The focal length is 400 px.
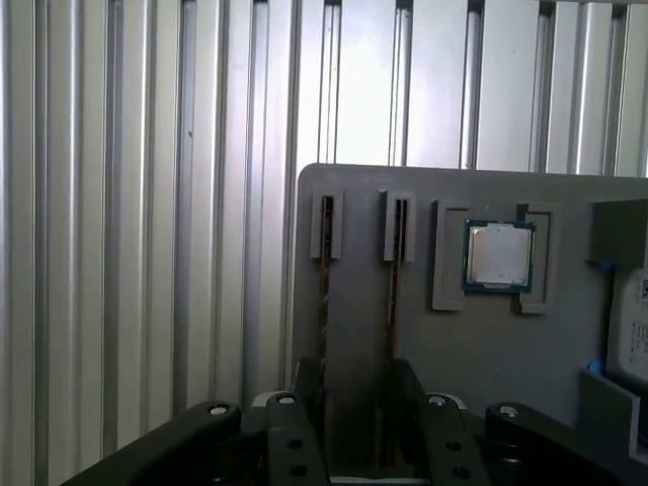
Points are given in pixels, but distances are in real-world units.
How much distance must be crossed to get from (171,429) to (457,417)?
70mm

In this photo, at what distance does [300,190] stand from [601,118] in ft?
0.564

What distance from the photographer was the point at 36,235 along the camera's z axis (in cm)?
22.4

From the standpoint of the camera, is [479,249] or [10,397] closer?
[479,249]

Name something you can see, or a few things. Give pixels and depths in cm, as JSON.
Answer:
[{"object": "square processor chip", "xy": [497, 253], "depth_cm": 20.4}, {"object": "grey parts holder", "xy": [456, 333], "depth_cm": 21.9}, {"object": "ram", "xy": [326, 263], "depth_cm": 21.0}, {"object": "slatted table", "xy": [152, 204], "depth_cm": 22.3}]

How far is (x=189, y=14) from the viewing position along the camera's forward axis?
221 mm

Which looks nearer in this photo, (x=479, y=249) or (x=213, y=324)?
(x=479, y=249)

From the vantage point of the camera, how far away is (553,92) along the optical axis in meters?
0.219

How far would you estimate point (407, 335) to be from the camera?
219mm

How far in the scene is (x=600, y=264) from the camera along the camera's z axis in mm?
214

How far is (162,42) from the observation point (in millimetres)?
219

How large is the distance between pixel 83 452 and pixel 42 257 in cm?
11.5

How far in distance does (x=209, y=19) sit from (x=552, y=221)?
213 mm

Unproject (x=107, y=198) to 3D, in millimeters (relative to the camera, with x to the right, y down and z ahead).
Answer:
(-121, -27, 223)

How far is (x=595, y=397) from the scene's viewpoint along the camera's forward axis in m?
0.207

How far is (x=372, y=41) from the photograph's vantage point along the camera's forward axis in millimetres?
218

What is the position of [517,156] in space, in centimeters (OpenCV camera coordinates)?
(10.7, -5.0, 22.0)
